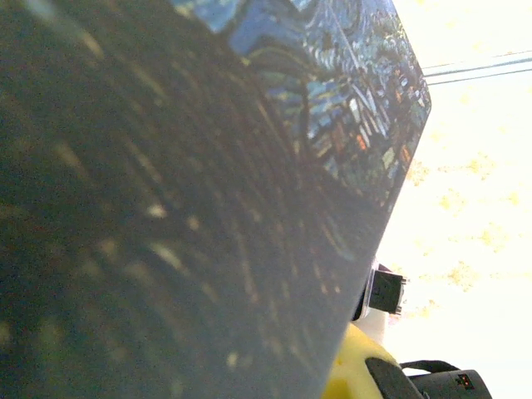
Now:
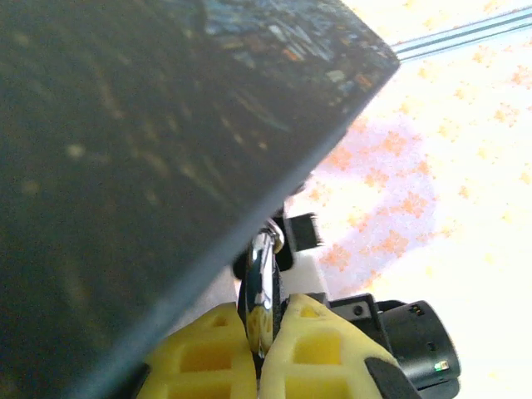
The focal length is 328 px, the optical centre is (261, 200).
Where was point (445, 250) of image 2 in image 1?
[524, 296]
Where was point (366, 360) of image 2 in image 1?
on the gripper
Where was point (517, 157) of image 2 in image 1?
out of view
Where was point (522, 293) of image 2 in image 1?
out of view
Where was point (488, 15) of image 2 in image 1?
out of view
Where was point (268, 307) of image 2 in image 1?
moved
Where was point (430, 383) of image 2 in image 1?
out of view
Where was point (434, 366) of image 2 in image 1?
out of view
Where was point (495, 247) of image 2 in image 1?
out of view
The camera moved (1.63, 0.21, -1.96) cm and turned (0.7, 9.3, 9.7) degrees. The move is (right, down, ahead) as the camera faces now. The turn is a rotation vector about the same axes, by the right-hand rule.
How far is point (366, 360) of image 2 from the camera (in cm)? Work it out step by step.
Same point in image 1: it moves with the camera, so can't triangulate
Depth by eye ≈ 6.2 cm
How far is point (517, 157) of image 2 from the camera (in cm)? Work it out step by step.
Same point in image 1: out of view, so can't triangulate
Depth by eye ≈ 68.8 cm
